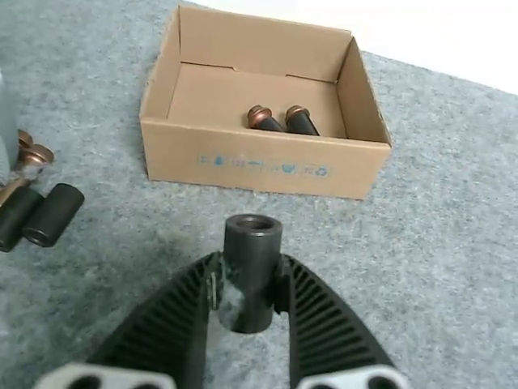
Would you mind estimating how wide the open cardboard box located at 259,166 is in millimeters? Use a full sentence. The width across the open cardboard box located at 259,166 works out to 154 millimetres.
